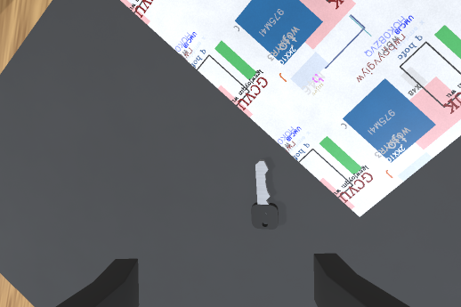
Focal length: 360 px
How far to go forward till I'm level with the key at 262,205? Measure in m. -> About 0.09 metres along the axis.
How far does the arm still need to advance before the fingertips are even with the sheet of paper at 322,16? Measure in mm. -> Something like 52 millimetres.
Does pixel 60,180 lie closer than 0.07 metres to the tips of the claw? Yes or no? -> No
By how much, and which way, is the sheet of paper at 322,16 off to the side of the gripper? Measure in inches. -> 2 inches right.
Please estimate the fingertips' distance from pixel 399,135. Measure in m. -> Something like 0.13 metres.
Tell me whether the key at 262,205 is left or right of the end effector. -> Right.
